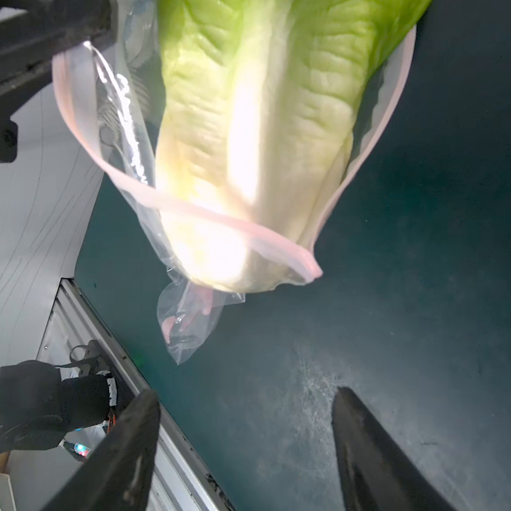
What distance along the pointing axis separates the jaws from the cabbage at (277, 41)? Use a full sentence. In the pointing direction, the distance still to close between the jaws and the cabbage at (277, 41) is 2.2 in.
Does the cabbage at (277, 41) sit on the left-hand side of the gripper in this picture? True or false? False.
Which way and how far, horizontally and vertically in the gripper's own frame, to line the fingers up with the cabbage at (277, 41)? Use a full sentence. The in-plane displacement from the gripper axis to the cabbage at (277, 41) amounts to 0.5 in to the right and 3.8 in up.
